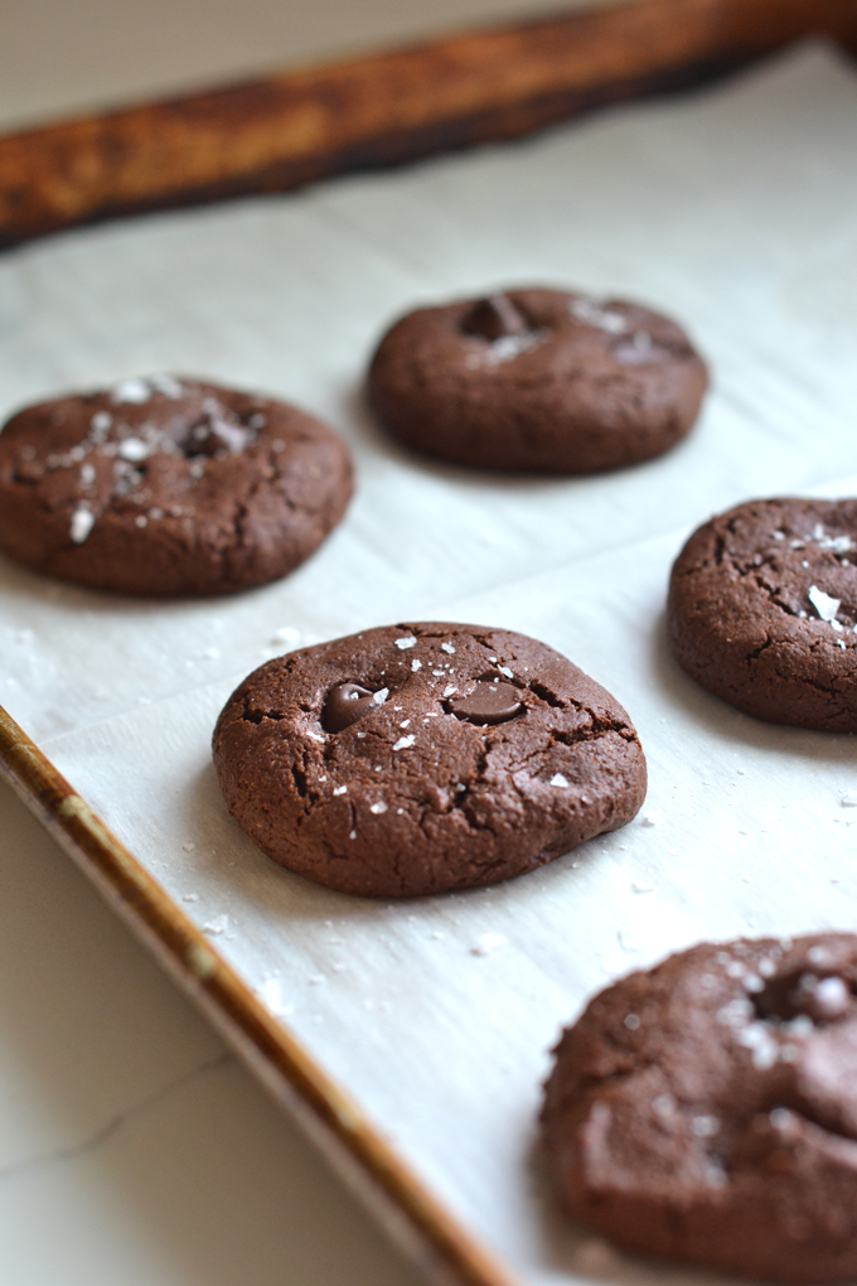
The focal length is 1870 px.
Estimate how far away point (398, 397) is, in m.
0.365
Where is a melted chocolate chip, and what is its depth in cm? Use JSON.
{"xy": [487, 704], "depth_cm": 28.1}
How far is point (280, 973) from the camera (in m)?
0.256
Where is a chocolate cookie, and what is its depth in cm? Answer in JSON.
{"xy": [422, 759], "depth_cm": 27.2}
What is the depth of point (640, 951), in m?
0.259
